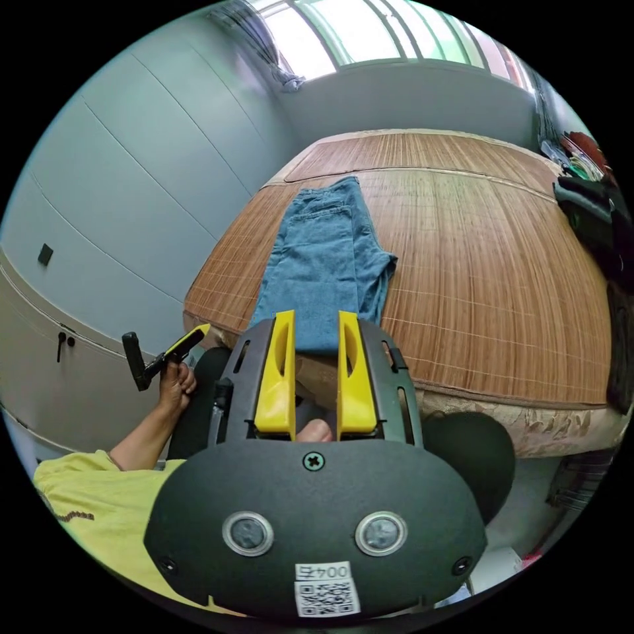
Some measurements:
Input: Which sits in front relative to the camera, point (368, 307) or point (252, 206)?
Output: point (368, 307)
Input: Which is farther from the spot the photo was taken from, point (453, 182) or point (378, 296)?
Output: point (453, 182)
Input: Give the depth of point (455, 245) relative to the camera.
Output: about 380 mm
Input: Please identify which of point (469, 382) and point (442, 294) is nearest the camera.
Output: point (469, 382)
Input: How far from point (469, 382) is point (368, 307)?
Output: about 263 mm
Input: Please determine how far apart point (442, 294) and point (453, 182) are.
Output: about 545 mm
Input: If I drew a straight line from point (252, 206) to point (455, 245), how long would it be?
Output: about 906 mm
